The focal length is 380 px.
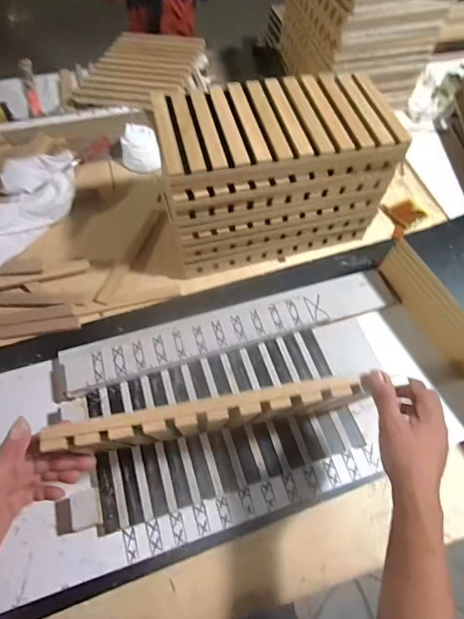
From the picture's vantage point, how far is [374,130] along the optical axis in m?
0.56

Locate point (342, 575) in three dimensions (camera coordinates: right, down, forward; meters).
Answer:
(0.140, 0.339, 0.495)

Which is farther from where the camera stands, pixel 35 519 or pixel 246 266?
pixel 246 266

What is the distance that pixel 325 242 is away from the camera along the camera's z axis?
0.72 m

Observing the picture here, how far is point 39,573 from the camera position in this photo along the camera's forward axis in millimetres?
468

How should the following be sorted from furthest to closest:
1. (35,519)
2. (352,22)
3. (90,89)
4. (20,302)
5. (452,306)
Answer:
(90,89) > (352,22) > (20,302) > (452,306) > (35,519)

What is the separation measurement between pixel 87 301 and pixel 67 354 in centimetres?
12.1

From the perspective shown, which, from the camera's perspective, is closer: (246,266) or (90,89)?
(246,266)

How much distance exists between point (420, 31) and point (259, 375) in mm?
781

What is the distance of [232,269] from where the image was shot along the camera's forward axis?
70.6 centimetres

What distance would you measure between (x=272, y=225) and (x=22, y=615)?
0.62 meters

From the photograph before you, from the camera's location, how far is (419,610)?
0.32 metres

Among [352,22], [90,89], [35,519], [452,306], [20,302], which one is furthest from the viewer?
[90,89]

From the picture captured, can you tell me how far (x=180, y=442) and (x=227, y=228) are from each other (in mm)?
337

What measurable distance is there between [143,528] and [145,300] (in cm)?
35.1

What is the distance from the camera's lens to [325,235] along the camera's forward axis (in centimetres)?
70.8

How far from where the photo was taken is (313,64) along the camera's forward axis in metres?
0.88

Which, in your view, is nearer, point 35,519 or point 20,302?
point 35,519

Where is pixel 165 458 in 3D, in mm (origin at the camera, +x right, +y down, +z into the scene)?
(-90, 201, 518)

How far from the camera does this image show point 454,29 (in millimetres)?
1087

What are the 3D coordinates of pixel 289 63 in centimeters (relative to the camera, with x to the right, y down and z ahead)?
(15.6, -67.3, 102.0)

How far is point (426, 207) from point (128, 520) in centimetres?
78.1

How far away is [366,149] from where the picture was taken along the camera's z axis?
21.53 inches
